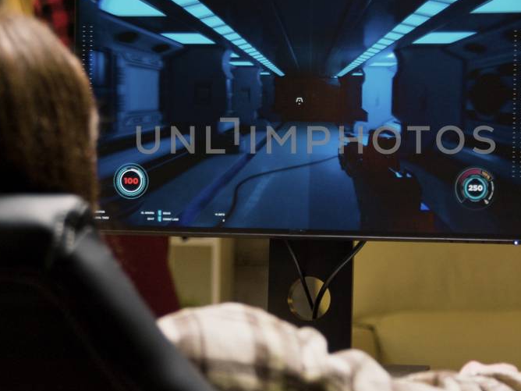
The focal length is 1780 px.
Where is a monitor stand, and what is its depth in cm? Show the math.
Location: (316, 277)
Edges: (287, 239), (344, 349)
Size in the image = √((344 − 287)² + (349 − 239)²) = 124 px
True size ≈ 17.8 cm
Depth = focal length × true size / size in the image = 1780 × 17.8 / 124 = 255.5 cm
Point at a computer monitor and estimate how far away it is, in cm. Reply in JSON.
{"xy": [310, 101], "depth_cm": 252.1}
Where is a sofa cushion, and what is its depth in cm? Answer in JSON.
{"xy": [490, 339], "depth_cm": 411.3}
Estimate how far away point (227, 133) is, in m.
2.535
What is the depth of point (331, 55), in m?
2.522
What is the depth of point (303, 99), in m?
2.522
